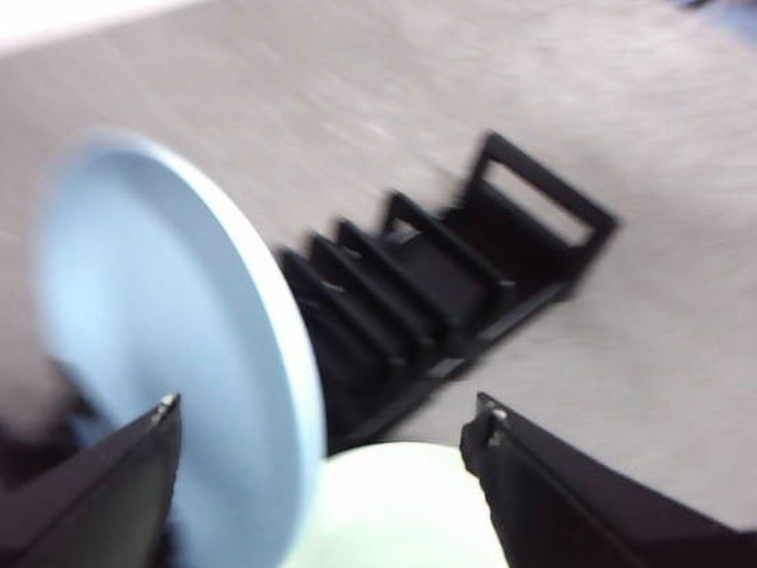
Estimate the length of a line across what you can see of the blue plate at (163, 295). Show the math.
Actual size ≈ 18.7 cm
Edges: (72, 154), (296, 534)
Apparent size = √((296 − 72)² + (534 − 154)²) = 441 px
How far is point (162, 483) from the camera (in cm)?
11.5
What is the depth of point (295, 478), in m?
0.225
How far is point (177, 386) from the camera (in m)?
0.311
